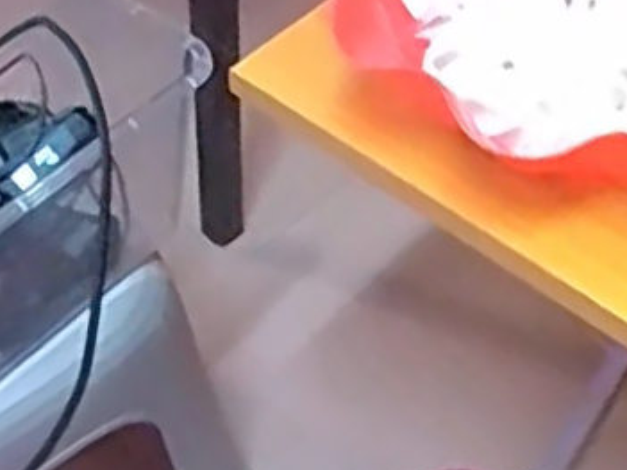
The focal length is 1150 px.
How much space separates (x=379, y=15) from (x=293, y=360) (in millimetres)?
584

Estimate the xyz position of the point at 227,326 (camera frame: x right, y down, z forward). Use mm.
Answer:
(-83, 87, 1098)

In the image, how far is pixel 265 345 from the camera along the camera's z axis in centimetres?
109.7

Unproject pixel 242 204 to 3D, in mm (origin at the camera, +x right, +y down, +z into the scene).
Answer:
(-73, -31, 1155)

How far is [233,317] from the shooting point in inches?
43.72

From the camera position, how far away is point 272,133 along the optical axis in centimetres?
117.5

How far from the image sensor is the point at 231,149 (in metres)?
1.083

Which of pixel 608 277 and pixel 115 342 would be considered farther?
pixel 115 342

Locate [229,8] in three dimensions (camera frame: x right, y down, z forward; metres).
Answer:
(-0.069, -0.185, 0.929)

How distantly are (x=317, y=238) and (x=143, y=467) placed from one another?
44.8cm

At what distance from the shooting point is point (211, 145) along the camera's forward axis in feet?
3.528

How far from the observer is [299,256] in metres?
1.174

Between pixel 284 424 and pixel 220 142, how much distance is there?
0.890 ft

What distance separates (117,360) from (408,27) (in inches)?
11.61

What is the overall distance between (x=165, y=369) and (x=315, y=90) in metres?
0.273

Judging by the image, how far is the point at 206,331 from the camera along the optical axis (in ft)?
3.546

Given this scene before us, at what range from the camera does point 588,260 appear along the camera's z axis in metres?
0.489

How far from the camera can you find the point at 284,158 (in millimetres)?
1178

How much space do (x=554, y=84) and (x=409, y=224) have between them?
0.684 meters
